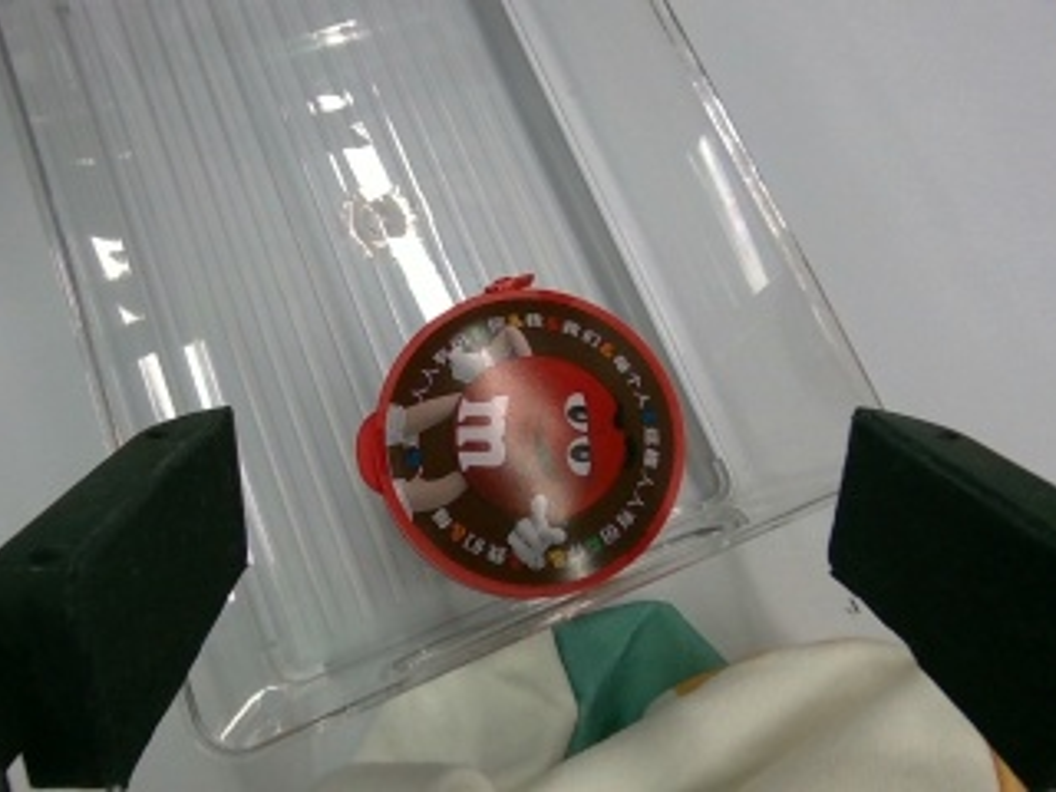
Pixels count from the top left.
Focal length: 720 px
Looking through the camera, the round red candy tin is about 0.143 m away.
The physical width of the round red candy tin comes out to 0.063 m.
